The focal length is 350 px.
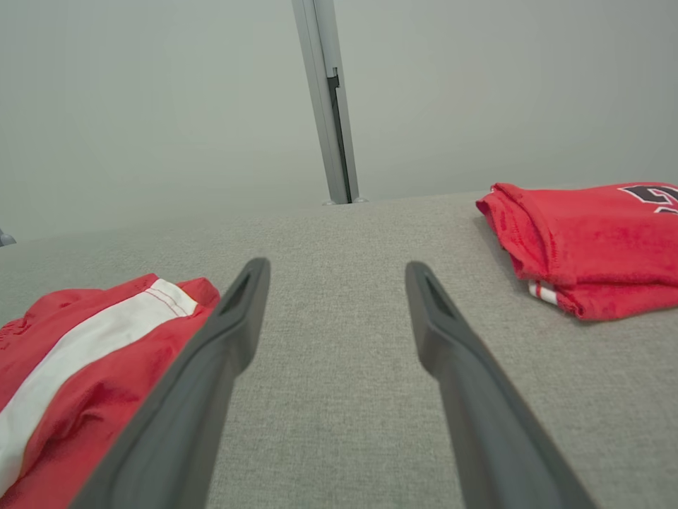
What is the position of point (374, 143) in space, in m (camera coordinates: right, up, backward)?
(0.072, 0.225, -0.699)

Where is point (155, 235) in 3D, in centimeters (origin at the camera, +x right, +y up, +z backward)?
(-24.9, 2.7, -46.8)

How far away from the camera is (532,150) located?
0.66 metres

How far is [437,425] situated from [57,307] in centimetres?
26.6

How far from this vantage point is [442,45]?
1.922 feet

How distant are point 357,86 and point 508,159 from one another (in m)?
0.33

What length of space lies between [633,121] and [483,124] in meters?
0.26

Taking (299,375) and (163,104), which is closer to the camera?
(299,375)

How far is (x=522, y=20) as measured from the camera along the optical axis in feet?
1.80

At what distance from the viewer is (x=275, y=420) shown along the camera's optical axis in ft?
0.66

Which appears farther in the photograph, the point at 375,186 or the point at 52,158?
the point at 52,158

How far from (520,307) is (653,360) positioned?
0.08m

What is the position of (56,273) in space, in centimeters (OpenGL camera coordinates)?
(-34.5, -2.3, -41.5)

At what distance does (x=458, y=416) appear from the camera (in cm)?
6.9

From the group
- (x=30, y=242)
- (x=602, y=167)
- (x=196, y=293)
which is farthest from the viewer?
(x=602, y=167)

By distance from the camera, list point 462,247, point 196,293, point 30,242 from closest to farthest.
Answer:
1. point 196,293
2. point 462,247
3. point 30,242

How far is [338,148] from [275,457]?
635 mm

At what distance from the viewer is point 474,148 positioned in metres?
0.67

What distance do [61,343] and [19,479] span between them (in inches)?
2.90

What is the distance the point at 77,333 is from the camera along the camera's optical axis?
0.21 m

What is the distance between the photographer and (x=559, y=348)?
0.21m

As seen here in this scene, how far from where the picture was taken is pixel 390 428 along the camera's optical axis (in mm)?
188
